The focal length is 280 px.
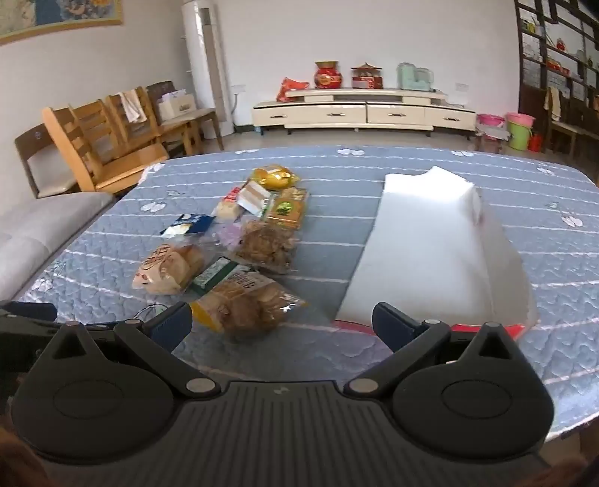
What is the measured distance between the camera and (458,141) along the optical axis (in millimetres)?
2159

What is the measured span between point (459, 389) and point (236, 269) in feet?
0.804

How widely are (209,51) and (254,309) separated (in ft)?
10.746

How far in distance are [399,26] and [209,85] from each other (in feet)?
6.973

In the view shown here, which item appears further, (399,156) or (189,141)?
(189,141)

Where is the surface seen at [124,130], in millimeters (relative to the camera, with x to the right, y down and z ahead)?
(-1340, -907, 1833)

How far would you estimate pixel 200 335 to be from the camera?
23.4cm

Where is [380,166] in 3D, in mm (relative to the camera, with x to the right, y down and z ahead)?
(166, -141, 491)

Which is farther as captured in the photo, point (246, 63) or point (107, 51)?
point (246, 63)

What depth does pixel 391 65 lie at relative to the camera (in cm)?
228.8

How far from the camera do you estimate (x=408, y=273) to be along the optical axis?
0.265 m

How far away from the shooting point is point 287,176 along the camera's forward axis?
418 mm

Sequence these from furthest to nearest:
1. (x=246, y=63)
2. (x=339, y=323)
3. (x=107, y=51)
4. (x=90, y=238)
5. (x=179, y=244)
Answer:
(x=246, y=63)
(x=107, y=51)
(x=90, y=238)
(x=179, y=244)
(x=339, y=323)

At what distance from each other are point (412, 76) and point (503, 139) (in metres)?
1.178

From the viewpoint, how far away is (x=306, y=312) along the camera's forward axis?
24.6 centimetres

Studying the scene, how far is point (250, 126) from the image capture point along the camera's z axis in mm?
3138

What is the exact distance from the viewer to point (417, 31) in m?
1.938

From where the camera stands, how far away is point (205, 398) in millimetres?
54

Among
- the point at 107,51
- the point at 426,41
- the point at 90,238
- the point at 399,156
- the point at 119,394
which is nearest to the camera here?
the point at 119,394

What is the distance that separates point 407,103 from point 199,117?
78.55 inches

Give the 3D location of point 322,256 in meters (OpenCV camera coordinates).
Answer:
(0.035, 0.014, 0.306)

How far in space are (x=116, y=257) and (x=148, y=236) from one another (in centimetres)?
6.2

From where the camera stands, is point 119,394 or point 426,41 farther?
point 426,41
